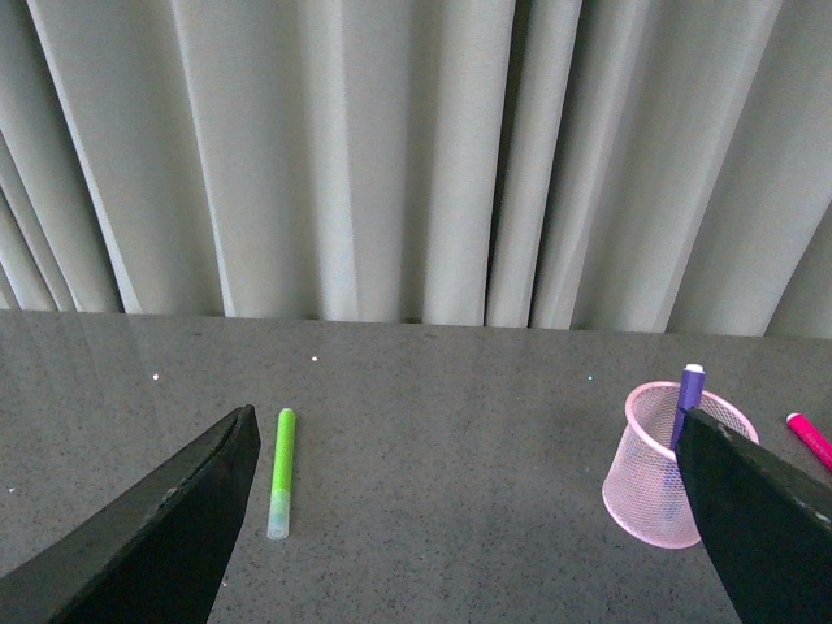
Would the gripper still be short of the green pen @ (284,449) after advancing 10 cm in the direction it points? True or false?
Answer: True.
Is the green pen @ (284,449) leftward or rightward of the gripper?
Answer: The answer is left.
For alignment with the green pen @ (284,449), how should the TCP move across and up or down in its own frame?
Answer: Shift 12.4 cm left and 25.6 cm down.
